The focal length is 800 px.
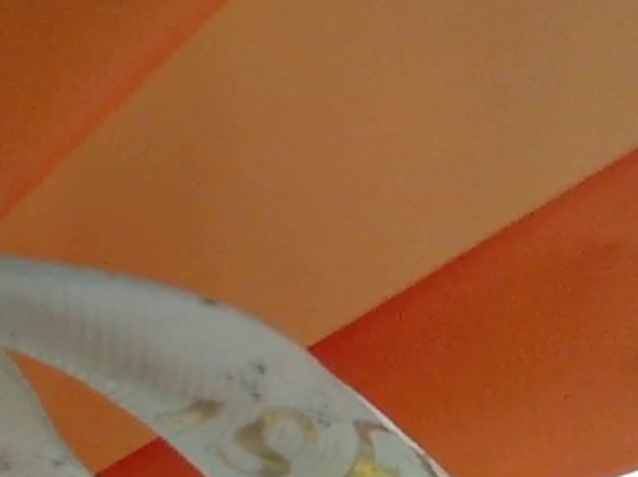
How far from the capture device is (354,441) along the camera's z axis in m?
0.074

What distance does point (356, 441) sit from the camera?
0.245 feet

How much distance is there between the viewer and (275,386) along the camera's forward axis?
69 mm

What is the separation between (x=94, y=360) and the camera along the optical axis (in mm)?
62

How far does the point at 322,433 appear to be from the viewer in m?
0.072

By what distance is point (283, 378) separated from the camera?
7.0 cm
